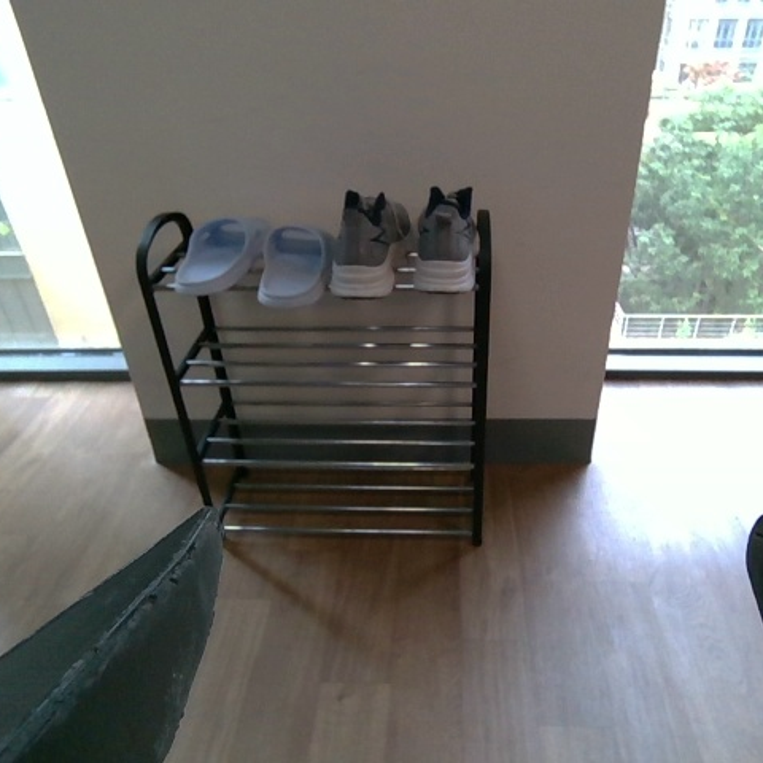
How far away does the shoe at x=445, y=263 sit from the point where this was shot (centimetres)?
85.7

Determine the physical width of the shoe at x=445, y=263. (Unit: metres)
0.076

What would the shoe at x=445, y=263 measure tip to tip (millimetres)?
130

